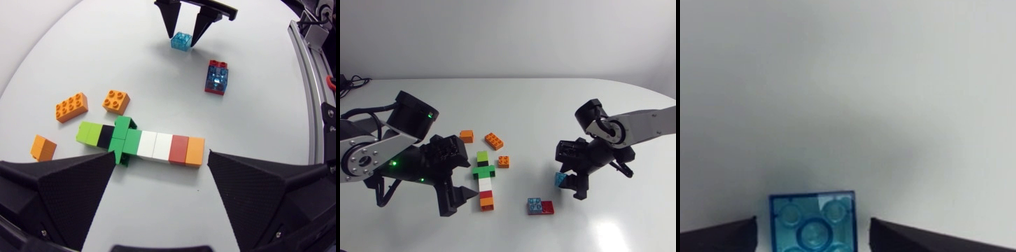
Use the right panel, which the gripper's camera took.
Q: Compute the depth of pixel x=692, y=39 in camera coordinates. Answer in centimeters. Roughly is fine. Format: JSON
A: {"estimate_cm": 13}
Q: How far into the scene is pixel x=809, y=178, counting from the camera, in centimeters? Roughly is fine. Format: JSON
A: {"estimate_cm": 12}
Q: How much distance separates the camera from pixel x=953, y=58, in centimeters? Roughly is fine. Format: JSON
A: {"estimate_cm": 15}
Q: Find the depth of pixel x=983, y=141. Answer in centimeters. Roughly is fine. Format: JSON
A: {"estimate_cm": 14}
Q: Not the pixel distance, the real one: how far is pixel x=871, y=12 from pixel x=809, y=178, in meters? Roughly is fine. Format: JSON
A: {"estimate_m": 0.09}
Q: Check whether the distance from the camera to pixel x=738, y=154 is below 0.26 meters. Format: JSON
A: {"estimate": true}
